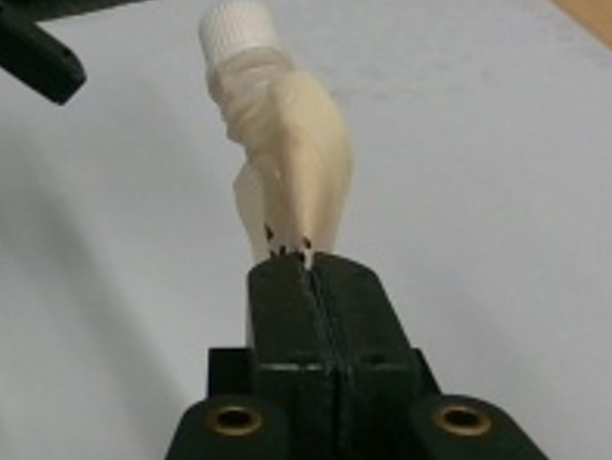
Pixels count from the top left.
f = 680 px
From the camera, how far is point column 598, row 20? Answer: 0.491 m.
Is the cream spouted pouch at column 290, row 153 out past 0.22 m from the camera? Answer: Nope
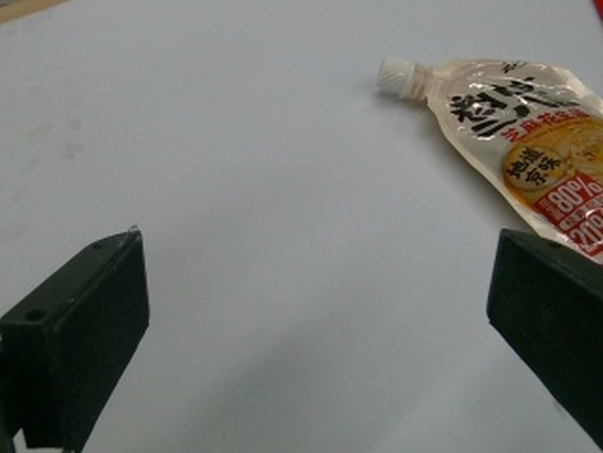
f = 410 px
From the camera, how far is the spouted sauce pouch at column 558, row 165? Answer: 0.179 m.
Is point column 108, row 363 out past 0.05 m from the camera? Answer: Yep
